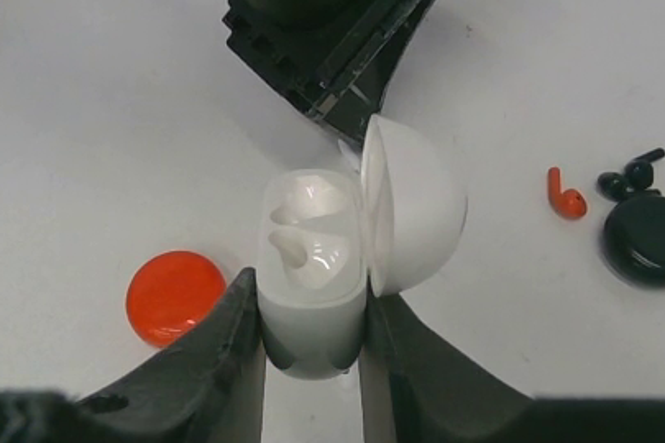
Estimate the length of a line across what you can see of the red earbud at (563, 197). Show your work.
Real size ≈ 2.8 cm
Opposite edges: (547, 179), (581, 217)
Size in the image = √((581 - 547)² + (217 - 179)²) = 51 px
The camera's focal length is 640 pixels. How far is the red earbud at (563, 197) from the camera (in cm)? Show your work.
Distance from the camera = focal length · real size / size in the image = 640 · 2.8 / 51 = 35.1 cm
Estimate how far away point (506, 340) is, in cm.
30.4
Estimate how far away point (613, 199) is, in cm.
34.1
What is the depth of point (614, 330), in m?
0.305
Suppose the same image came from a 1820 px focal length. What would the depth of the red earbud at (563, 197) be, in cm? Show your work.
Distance from the camera = focal length · real size / size in the image = 1820 · 2.8 / 51 = 99.9 cm
